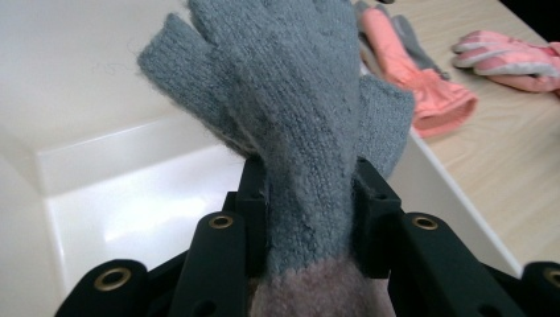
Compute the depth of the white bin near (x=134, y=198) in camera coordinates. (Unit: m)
About 0.242 m.
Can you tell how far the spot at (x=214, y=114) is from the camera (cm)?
About 8.9 cm.
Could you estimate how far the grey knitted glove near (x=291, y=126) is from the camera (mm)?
About 86 mm.
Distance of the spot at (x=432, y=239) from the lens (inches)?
About 2.6 in.
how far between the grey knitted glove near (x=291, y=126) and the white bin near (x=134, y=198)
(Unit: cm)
About 20.6 cm.
